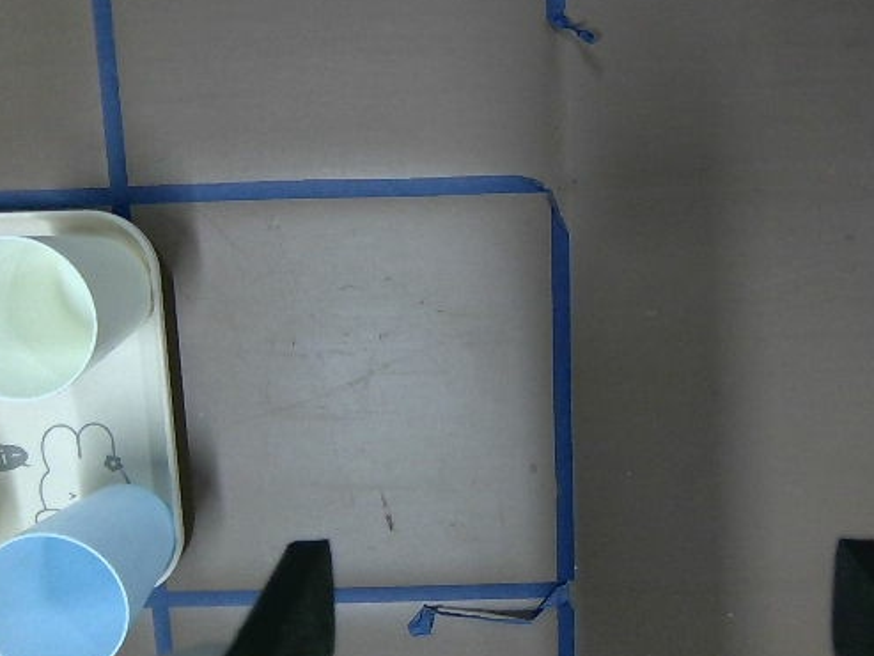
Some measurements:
<question>Is the tray seen at 29,456 less or more of a hazard to an arm working on the right side of the view than to one on the left?</question>
<answer>less</answer>
<question>Which border of the image, right or left, is nearer to the tray seen at 29,456?</question>
<answer>left</answer>
